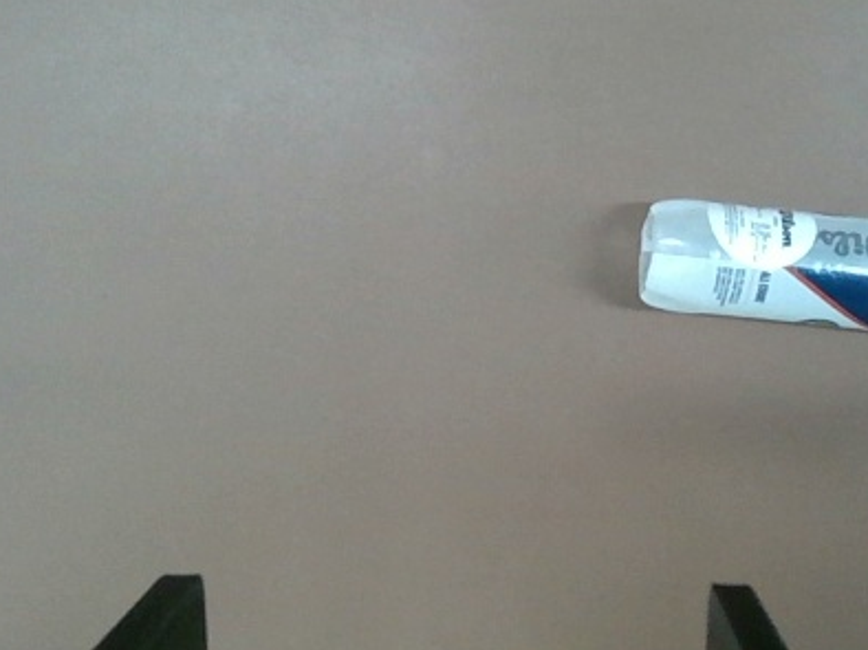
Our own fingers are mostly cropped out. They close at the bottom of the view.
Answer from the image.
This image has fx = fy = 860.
Is the Wilson can at (776, 265) rightward of where the gripper currently is?
Options: No | Yes
Yes
How far must I push the gripper forward so the fingertips line up with the Wilson can at (776, 265)?
Options: 10.6 in | 14.9 in
14.9 in
